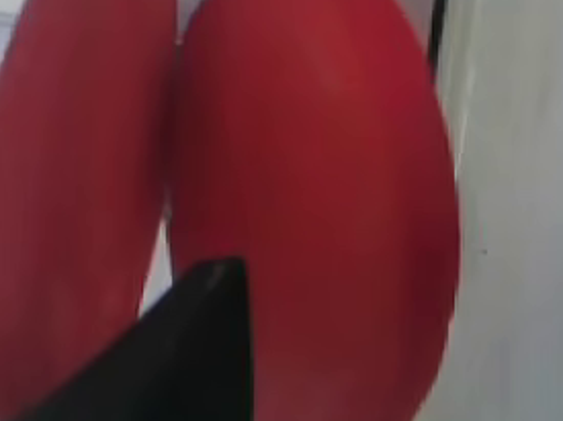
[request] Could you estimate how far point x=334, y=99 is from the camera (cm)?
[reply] The depth is 13.5 centimeters.
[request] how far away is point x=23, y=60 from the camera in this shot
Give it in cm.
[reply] 12.6 centimeters.
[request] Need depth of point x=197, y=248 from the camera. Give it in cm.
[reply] Its depth is about 16.9 centimeters.
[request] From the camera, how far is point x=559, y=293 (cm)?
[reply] Its depth is about 20.8 centimeters.
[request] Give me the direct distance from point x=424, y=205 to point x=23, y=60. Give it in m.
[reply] ~0.053 meters
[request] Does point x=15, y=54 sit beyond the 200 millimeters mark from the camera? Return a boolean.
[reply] False
